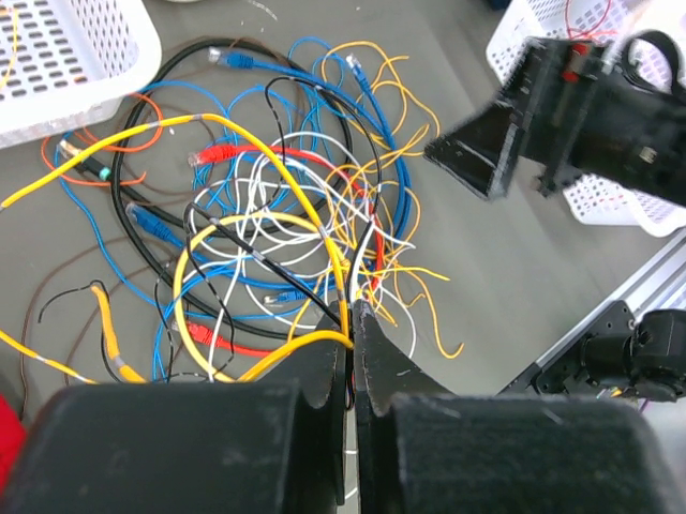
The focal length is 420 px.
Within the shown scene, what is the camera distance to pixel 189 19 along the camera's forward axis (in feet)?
1.37

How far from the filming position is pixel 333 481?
0.216 ft

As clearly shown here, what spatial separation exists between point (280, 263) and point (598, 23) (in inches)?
23.53

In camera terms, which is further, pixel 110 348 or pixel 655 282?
pixel 655 282

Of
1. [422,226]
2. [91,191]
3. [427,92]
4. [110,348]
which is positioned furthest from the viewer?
[427,92]

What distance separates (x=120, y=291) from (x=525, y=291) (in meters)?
0.44

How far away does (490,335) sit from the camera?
1.580 ft

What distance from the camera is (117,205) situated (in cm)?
35.4

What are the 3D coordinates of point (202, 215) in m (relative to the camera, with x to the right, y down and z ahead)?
(-0.134, -0.038, 0.383)

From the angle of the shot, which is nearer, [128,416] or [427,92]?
[128,416]

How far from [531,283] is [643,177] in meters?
0.29

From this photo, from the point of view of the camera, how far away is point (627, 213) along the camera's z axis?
1.578 feet

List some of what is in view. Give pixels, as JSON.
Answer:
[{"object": "thick yellow cable", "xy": [339, 273]}]

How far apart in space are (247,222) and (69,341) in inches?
6.86

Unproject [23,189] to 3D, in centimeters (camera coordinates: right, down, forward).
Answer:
(-26.5, -5.6, 33.7)

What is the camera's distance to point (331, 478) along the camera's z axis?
0.06 m

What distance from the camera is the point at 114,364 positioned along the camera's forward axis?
1.109 ft

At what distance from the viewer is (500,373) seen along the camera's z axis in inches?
18.76
